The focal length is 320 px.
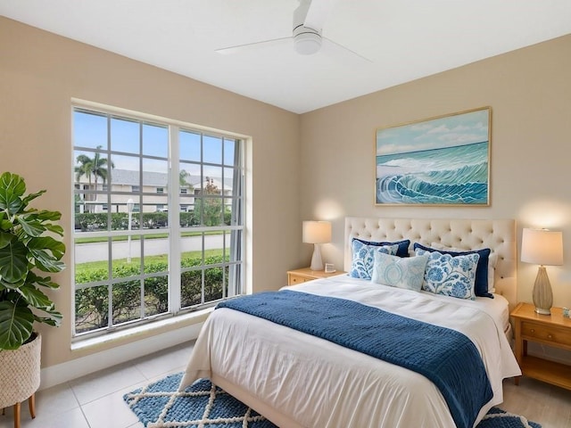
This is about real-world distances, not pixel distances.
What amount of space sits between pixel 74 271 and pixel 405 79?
3.72m

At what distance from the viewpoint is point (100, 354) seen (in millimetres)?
2764

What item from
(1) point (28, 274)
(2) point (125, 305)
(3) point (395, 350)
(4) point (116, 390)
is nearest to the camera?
(3) point (395, 350)

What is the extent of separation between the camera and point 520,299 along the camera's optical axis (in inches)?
110

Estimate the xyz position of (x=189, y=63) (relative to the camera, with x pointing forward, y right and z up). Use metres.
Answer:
(3.00, -0.91, 1.43)

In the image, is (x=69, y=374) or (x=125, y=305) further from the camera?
(x=125, y=305)

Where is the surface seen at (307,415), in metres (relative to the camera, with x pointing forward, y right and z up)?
(1.67, 0.12, -1.06)

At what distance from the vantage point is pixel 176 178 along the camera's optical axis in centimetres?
336

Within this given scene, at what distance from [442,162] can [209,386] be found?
2.98 meters

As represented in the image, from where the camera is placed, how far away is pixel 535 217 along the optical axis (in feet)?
8.91

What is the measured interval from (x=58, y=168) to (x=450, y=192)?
3545 mm

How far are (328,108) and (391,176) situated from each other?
132cm

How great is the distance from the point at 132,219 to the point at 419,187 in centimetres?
298

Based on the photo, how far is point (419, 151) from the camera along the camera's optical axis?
11.1ft

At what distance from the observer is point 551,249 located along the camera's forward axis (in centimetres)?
242

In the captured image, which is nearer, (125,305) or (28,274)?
(28,274)

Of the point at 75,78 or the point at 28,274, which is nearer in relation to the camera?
the point at 28,274

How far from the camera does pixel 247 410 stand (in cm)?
217

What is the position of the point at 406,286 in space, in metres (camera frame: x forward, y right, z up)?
(2.78, 1.06, -0.64)

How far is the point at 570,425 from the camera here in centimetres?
202

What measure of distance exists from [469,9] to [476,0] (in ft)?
0.30

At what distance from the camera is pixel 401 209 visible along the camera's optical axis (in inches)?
140

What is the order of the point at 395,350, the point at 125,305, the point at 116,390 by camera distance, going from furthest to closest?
the point at 125,305 > the point at 116,390 > the point at 395,350
